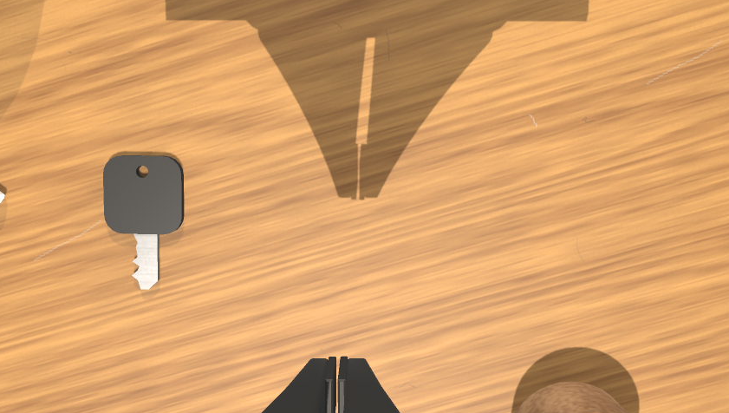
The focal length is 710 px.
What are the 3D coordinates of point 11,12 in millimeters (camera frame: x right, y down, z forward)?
(-114, -63, 228)

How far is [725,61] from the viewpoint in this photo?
22.5cm

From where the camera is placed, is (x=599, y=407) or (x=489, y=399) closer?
(x=599, y=407)

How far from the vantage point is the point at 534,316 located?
0.236m

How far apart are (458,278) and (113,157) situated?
121 mm

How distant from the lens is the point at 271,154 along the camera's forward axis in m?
0.232

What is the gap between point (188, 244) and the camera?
236mm

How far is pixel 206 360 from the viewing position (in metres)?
0.240

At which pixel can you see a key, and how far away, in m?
[144,206], 0.232 m

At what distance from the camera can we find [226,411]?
0.242 metres

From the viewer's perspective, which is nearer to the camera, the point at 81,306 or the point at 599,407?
the point at 599,407

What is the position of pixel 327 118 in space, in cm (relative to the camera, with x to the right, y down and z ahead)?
(-1.2, -2.9, 23.0)

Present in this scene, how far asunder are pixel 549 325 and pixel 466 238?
4.1 cm

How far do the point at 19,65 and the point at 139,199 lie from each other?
0.058m

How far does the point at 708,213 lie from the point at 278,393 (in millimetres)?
155

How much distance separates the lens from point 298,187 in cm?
23.3

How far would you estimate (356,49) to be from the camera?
0.746 feet
